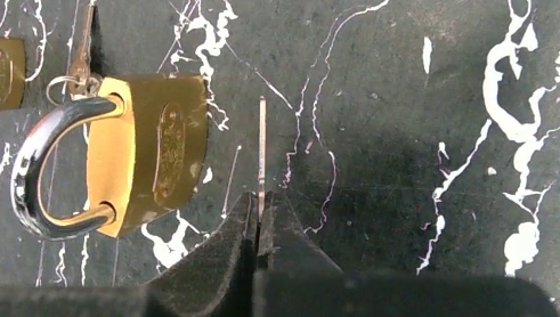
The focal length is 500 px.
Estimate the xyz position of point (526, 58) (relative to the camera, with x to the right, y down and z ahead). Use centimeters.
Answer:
(6.6, -2.7, 13.1)

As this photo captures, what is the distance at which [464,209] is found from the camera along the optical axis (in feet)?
0.475

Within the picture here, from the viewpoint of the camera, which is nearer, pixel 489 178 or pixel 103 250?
pixel 489 178

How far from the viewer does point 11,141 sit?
216 millimetres

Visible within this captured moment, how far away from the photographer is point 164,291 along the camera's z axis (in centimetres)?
7.6

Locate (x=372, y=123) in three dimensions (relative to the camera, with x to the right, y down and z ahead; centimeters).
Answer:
(2.8, -1.1, 15.1)

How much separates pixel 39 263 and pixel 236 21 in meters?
0.145

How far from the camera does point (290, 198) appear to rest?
16.7cm

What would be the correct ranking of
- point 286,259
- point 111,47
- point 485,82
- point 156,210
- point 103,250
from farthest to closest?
point 103,250, point 111,47, point 156,210, point 485,82, point 286,259

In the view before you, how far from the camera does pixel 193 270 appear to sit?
8.7cm

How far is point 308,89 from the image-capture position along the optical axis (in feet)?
0.516

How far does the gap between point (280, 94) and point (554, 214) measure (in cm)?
8.8

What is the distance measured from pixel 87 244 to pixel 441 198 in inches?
5.73

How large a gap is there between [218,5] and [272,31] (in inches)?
0.85

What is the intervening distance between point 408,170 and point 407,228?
18 millimetres

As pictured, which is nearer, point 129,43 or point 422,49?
point 422,49

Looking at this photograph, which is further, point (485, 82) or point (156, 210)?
point (156, 210)

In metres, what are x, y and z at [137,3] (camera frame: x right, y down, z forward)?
(-0.051, -0.056, 0.177)

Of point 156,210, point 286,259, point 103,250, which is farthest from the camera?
point 103,250

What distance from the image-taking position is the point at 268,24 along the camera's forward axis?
0.520 ft

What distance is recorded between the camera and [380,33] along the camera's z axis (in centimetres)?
14.5

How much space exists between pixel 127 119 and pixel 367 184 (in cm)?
7.5

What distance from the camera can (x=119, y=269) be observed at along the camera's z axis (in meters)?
0.205
